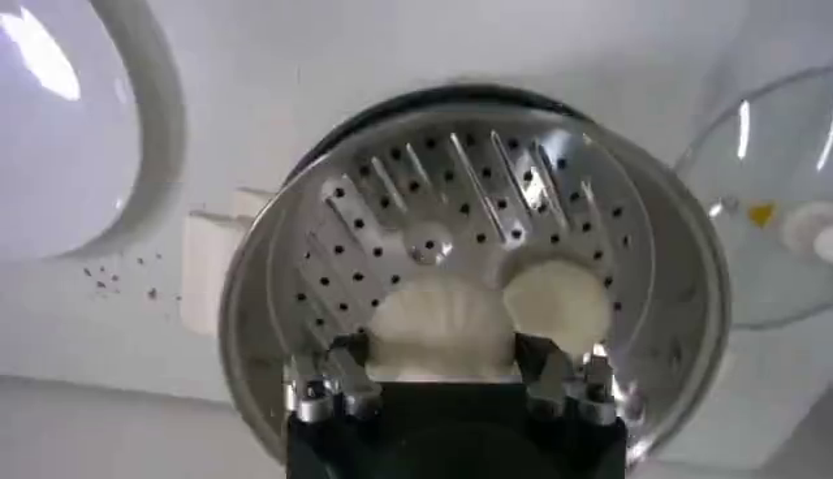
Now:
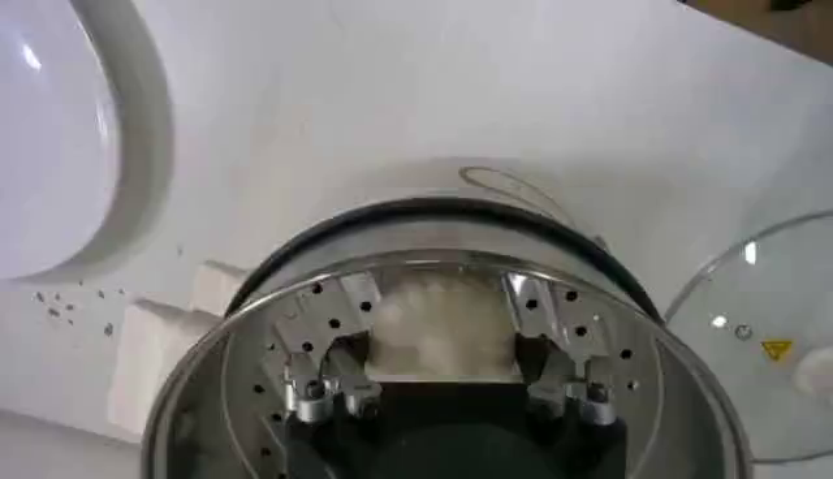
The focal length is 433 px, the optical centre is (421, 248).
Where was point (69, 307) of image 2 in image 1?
[114, 278]
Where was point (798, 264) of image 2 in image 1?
[771, 130]
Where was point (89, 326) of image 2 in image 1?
[135, 292]
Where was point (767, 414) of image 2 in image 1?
[761, 279]
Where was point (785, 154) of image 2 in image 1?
[745, 25]
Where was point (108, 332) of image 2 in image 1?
[153, 296]
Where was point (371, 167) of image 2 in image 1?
[366, 99]
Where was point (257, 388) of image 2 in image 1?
[299, 296]
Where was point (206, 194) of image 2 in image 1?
[220, 149]
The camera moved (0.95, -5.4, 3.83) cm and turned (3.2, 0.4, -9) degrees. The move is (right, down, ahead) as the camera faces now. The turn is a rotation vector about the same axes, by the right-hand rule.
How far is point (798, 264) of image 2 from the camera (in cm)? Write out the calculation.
Same point in image 1: (771, 130)
Lens distortion: small
Corrected for the turn = (771, 130) rotated by (-3.2, -0.4, 9) degrees = (775, 211)
Disparity in y = 211 - 264 = -53 px
Pixels from centre = 211 - 248 = -37 px
Depth = (focal length * move down - pixels from centre * move ahead) / disparity = (433 * (-5.4) - (-37) * 3.83) / (-53) = (-2338.2 - (-141.71)) / (-53) = -2196.49 / (-53) = 41.4 cm
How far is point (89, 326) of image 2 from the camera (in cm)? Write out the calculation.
Same point in image 1: (135, 292)
Lens distortion: small
Corrected for the turn = (135, 292) rotated by (-3.2, -0.4, 9) degrees = (124, 271)
Disparity in y = 271 - 326 = -55 px
Pixels from centre = 271 - 248 = 23 px
Depth = (focal length * move down - pixels from centre * move ahead) / disparity = (433 * (-5.4) - 23 * 3.83) / (-55) = (-2338.2 - 88.09) / (-55) = -2426.29 / (-55) = 44.1 cm
